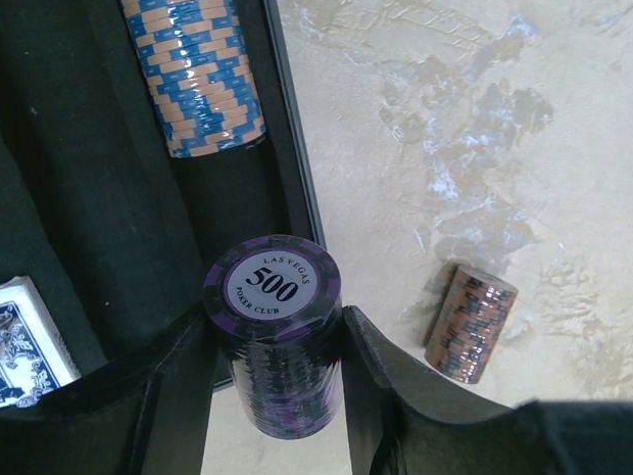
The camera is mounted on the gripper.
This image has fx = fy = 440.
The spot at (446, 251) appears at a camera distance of 300mm.
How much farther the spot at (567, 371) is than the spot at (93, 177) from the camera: 203mm.
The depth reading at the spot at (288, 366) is 123mm.
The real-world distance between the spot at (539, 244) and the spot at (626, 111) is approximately 109mm.
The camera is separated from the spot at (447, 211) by 289mm.
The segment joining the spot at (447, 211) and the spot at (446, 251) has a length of 28mm.
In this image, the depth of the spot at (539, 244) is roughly 326mm.
